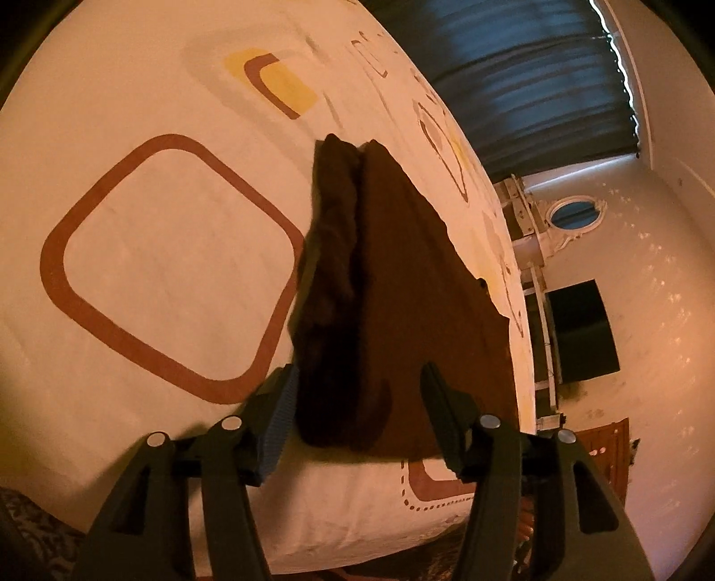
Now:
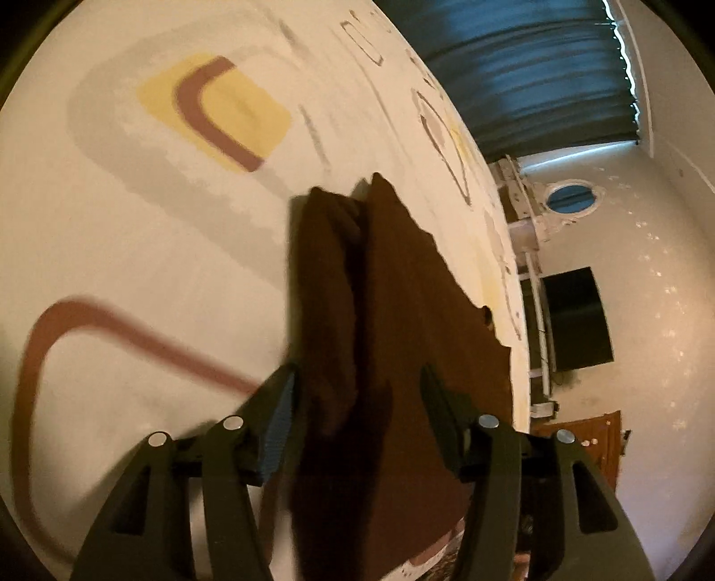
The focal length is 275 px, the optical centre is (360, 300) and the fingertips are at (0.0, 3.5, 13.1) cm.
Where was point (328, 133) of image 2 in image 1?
[343, 112]
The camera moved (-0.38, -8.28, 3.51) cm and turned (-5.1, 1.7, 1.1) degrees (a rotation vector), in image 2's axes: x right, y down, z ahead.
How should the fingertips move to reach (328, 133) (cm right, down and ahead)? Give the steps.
Match in image 1: (343, 112)
Lens distortion: too large to triangulate
Depth by eye ≈ 17.0 cm
Right of the camera ≈ -2.3 cm
Down from the camera ≈ -12.0 cm
From the fingertips = (right, down, depth) - fingertips = (-2.3, -12.0, 17.0) - (0.0, 3.5, 13.1) = (-2.3, -15.5, 3.9) cm
Between the fingers? no
